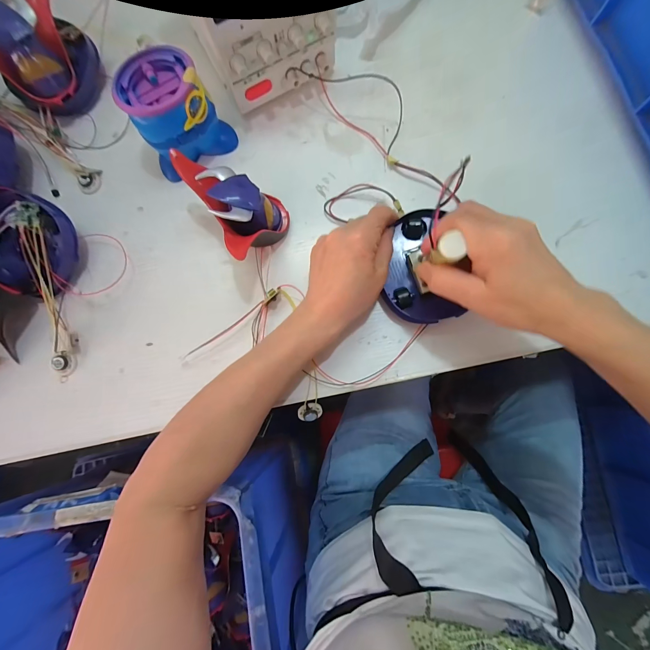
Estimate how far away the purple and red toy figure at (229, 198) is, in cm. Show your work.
Endpoints: (172, 148), (244, 259)
True size ≈ 13.3 cm
Size in pixels = √((244 − 172)² + (259 − 148)²) = 132 px
Focal length ≈ 300 px
Distance from the camera = focal length × true size / size in pixels = 300 × 13.3 / 132 = 30.2 cm
